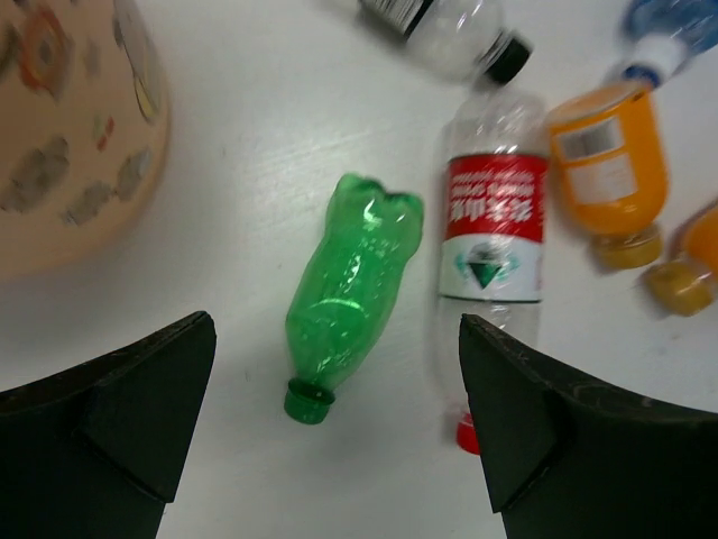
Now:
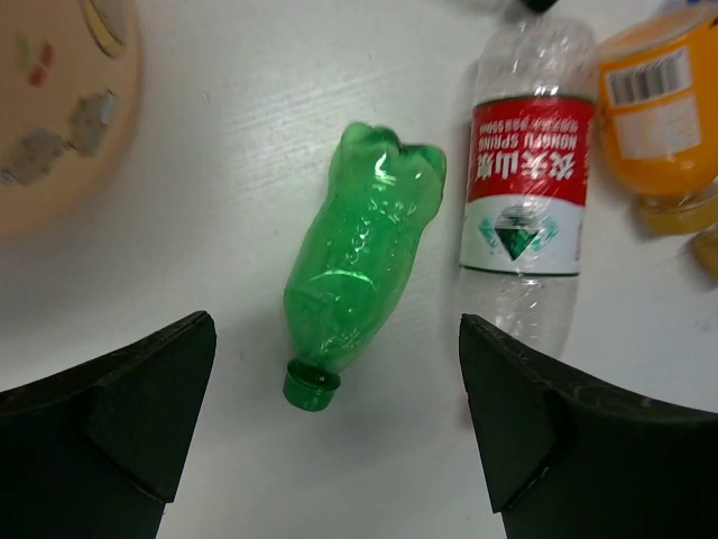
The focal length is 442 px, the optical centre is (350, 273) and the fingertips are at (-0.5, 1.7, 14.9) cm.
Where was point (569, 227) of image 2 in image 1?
[529, 261]
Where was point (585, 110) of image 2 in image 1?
[539, 164]
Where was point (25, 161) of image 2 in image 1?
[83, 206]
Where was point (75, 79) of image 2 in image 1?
[126, 143]
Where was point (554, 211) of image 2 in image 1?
[516, 248]
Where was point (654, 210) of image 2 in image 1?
[607, 247]
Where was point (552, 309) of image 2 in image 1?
[519, 332]
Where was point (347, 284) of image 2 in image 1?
[341, 311]
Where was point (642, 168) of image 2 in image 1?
[592, 212]
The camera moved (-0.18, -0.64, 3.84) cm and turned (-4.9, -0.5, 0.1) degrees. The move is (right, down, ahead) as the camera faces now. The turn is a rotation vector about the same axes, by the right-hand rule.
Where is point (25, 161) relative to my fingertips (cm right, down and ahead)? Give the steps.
Match in image 1: (83, 206)
Lens distortion: small
Without the rotation = (83, 206) rotated by (4.9, 0.5, -0.1) degrees = (84, 168)
Parallax in x = 84 - 25 = 59 px
Pixels from centre = 84 - 350 = -266 px
Depth = (focal length * move right - pixels from centre * move ahead) / parallax = (442 * (-0.18) - (-266) * 3.84) / 59 = (-79.56 - (-1021.44)) / 59 = 941.88 / 59 = 16.0 cm
Right of the camera: about -12.0 cm
Down from the camera: about -4.1 cm
Offset = (right, down, depth) - fingertips = (-12.0, -4.1, 16.0) - (-0.5, 1.7, 14.9) = (-11.5, -5.8, 1.1) cm
Between the fingers? no
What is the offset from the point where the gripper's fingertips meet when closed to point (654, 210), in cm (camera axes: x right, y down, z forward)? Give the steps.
Match in image 1: (607, 247)
Lens distortion: small
Without the rotation = (607, 247) rotated by (4.9, 0.5, -0.1) degrees = (614, 208)
Parallax in x = 614 - 654 = -40 px
Pixels from centre = 614 - 350 = 264 px
Depth = (focal length * move right - pixels from centre * move ahead) / parallax = (442 * (-0.18) - 264 * 3.84) / (-40) = (-79.56 - 1013.76) / (-40) = -1093.32 / (-40) = 27.3 cm
Right of the camera: about 19.1 cm
Down from the camera: about -3.9 cm
Offset = (right, down, depth) - fingertips = (19.1, -3.9, 27.3) - (-0.5, 1.7, 14.9) = (19.6, -5.6, 12.4) cm
Between the fingers? no
